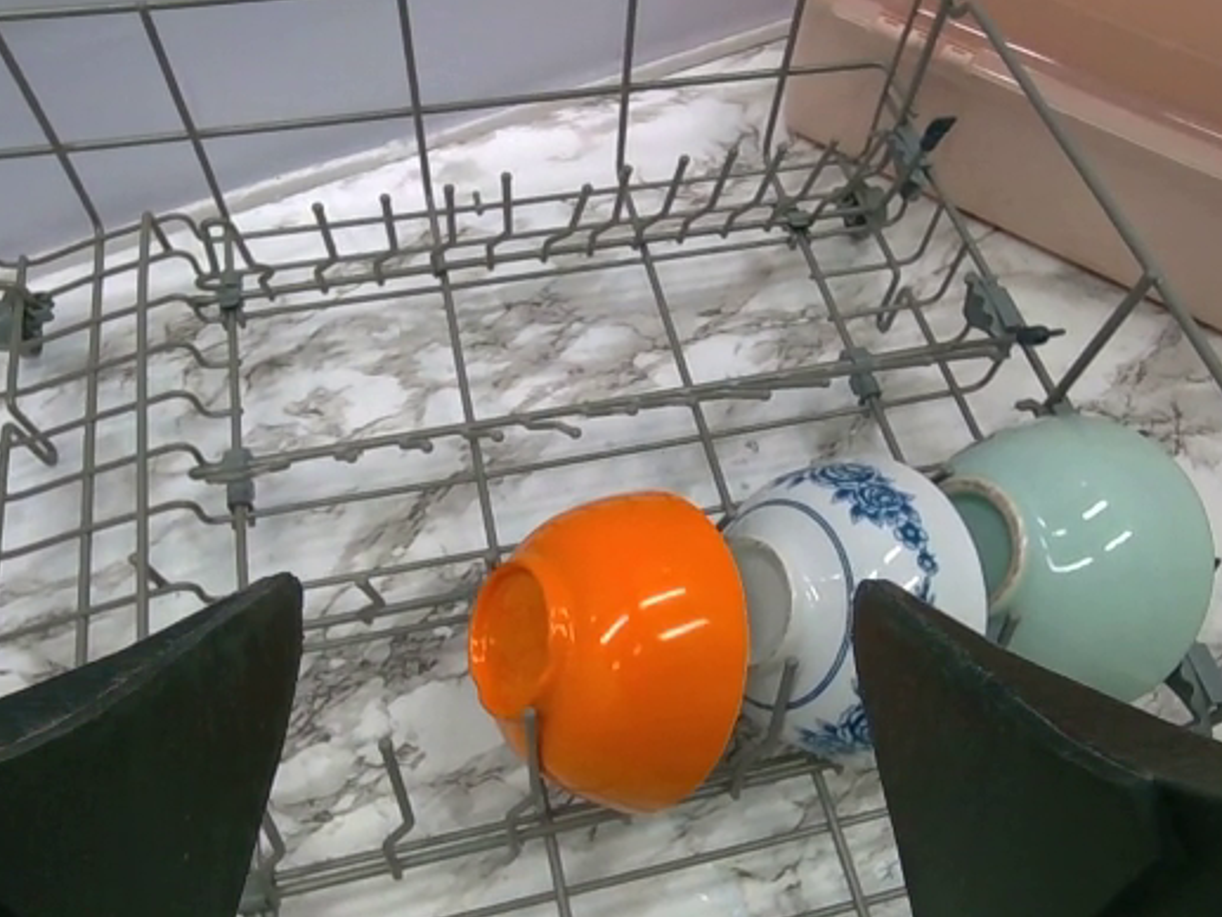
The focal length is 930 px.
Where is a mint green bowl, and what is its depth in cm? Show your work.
Position in the image: (1086, 521)
Endpoints: (1043, 418), (1145, 690)
Span in the image = sqrt((1145 - 1043)**2 + (690 - 418)**2) = 290 px
True span ~ 10.5 cm
Distance from the camera = focal length * true span / span in the image = 930 * 10.5 / 290 = 33.7 cm
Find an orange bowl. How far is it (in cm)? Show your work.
Position in the image: (606, 627)
Endpoints: (521, 544), (724, 746)
Span in the image = sqrt((724 - 521)**2 + (746 - 544)**2) = 286 px
True span ~ 9.6 cm
Distance from the camera = focal length * true span / span in the image = 930 * 9.6 / 286 = 31.2 cm
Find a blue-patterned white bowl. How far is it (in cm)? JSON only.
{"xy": [837, 525], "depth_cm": 31.8}
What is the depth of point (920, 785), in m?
0.117
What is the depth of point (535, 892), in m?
0.373
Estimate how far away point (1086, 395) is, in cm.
52.0
